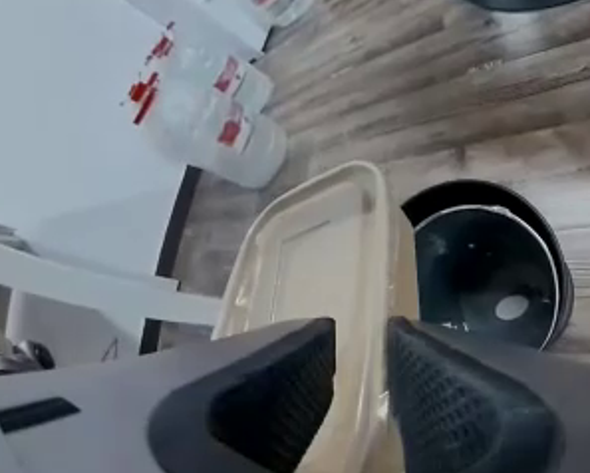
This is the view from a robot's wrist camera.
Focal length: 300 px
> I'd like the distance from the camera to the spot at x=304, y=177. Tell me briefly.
100.8 centimetres, roughly.
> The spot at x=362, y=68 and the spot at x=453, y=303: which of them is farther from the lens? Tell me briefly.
Probably the spot at x=362, y=68.
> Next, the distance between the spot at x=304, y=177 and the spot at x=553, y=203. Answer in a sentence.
I get 73.7 centimetres.
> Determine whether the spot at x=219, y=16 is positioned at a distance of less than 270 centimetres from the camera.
Yes
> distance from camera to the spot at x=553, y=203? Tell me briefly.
Looks like 43.2 centimetres.
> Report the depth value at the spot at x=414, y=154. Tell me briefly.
69.7 centimetres or so.
